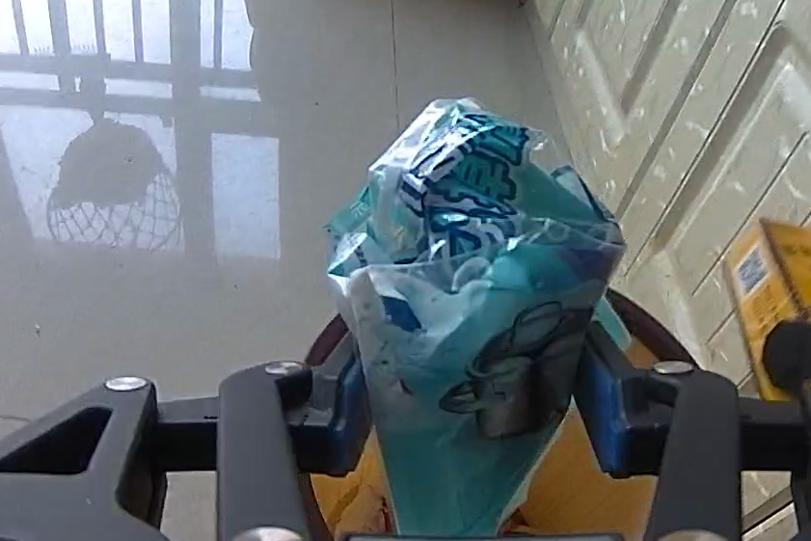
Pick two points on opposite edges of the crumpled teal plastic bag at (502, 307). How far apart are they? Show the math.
True size ≈ 4.8 cm
Opposite edges: (357, 346), (610, 279)
Size in pixels = √((610 − 357)² + (346 − 279)²) = 262 px
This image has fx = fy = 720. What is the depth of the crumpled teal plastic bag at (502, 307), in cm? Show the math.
Distance = focal length × true size / size in pixels = 720 × 4.8 / 262 = 13.2 cm
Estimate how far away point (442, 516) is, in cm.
13.3
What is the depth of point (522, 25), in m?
1.151
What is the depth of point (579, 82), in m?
0.877
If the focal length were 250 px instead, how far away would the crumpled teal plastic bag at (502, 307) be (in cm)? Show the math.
Distance = focal length × true size / size in pixels = 250 × 4.8 / 262 = 4.6 cm
